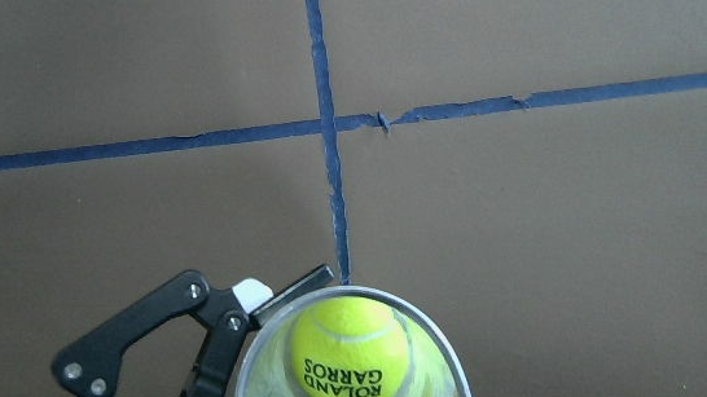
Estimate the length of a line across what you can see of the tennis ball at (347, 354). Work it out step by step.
Real span ≈ 4.1 cm
Edge pixels: (290, 354), (409, 354)
Span in pixels = 409 − 290 = 119 px
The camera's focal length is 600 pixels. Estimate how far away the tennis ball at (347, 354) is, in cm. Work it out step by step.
Distance from the camera = focal length × real span ÷ span in pixels = 600 × 4.1 ÷ 119 = 20.7 cm
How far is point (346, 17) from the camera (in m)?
0.41
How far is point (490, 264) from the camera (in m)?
0.40
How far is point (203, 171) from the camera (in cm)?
41.1
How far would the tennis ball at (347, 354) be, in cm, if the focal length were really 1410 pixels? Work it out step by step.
Distance from the camera = focal length × real span ÷ span in pixels = 1410 × 4.1 ÷ 119 = 48.6 cm
